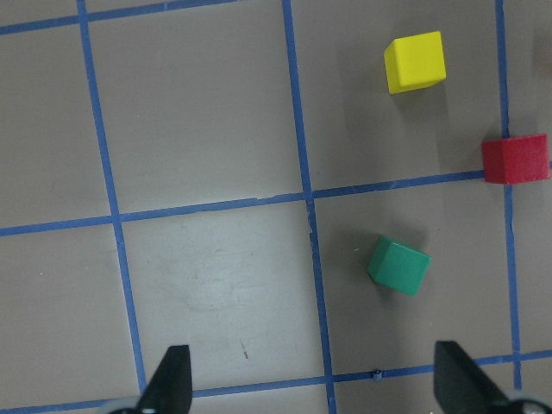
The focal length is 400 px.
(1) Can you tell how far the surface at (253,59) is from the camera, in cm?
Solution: 47.3 cm.
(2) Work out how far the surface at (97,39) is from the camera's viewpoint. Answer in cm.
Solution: 47.3 cm.
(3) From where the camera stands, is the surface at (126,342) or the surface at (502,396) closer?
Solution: The surface at (502,396).
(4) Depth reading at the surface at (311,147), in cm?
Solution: 48.4 cm.
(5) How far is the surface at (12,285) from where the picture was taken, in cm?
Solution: 50.8 cm.
